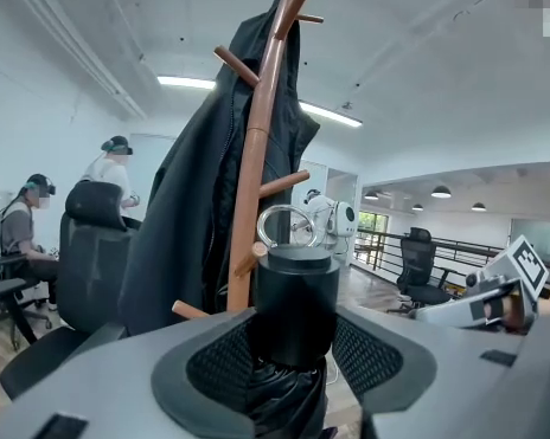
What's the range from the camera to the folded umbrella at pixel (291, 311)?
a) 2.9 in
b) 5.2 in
a)
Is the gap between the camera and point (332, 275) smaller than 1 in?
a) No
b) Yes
a)
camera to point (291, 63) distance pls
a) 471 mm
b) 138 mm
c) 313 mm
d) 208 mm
c)
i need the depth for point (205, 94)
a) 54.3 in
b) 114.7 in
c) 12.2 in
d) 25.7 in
b)
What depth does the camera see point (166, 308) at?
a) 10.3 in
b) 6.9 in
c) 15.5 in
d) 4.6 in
a)
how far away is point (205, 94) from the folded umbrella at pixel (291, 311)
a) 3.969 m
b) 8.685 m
a)
